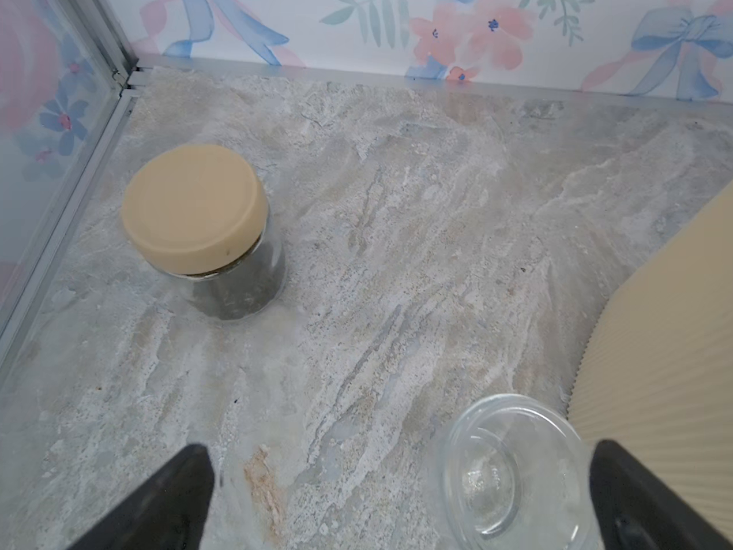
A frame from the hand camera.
The off-center distance of the tan lid at [195, 199] from the gripper centerline is 13cm left.
Relative to the camera, the tan lid at [195, 199] sits at a depth of 24cm.
